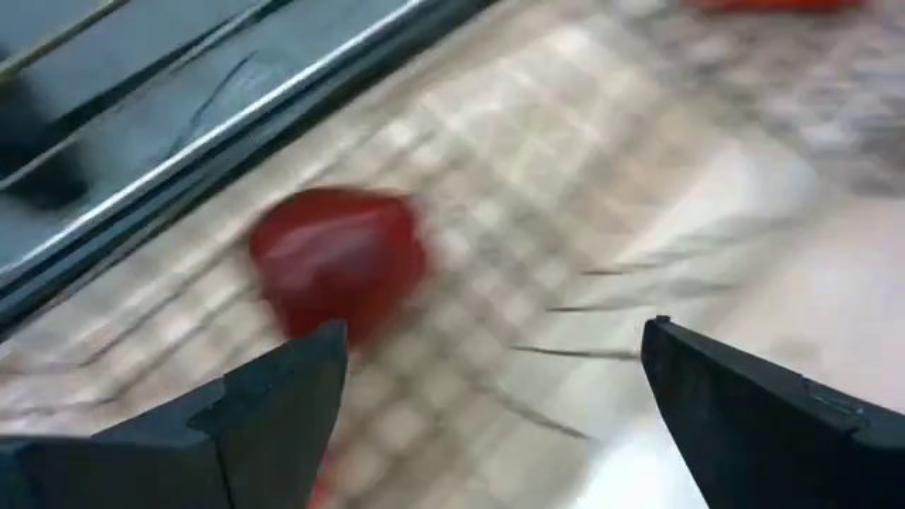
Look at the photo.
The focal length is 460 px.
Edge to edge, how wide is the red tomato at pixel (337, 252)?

7.1cm.

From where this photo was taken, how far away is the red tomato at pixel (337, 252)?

19.0cm.

